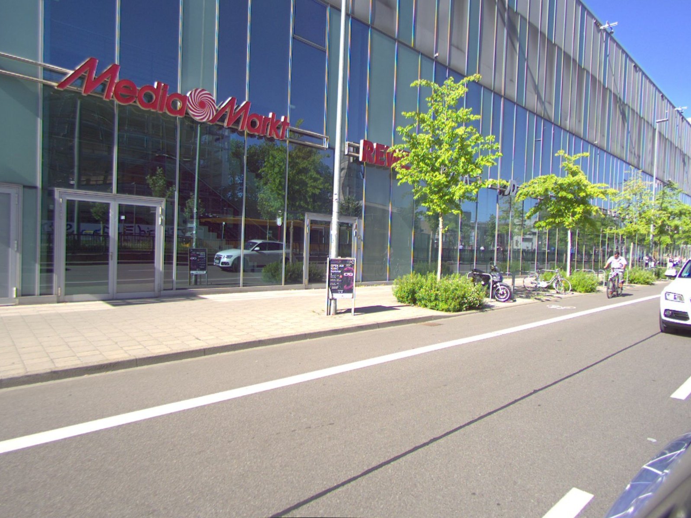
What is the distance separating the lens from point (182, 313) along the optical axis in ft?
28.1

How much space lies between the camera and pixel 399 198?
668 inches

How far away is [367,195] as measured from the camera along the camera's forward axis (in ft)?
52.1

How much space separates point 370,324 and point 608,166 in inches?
1277

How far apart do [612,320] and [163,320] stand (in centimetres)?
1018

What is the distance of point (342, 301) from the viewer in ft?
37.1

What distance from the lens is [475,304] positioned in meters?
12.4

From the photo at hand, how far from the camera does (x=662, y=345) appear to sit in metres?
7.74

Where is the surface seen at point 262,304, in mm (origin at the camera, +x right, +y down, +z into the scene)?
(-1982, 1048, 10105)

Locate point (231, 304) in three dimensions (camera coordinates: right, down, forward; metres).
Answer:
(-2.71, 1.02, 9.99)

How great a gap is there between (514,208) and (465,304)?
648 inches

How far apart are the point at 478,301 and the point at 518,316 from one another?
48.2 inches

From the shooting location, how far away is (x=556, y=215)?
2040 centimetres

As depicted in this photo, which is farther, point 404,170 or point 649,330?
point 404,170

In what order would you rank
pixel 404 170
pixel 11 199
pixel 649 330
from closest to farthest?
pixel 11 199, pixel 649 330, pixel 404 170

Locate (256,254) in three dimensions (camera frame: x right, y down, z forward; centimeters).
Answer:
(-474, -22, 2255)

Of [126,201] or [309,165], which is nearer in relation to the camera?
[126,201]

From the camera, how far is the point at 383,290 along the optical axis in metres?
14.6

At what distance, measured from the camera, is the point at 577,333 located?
879cm

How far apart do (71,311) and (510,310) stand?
10802mm

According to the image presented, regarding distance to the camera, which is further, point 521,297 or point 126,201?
point 521,297

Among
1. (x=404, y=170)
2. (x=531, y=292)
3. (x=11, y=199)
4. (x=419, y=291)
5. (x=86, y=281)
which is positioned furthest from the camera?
(x=531, y=292)

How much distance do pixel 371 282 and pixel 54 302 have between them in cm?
1018
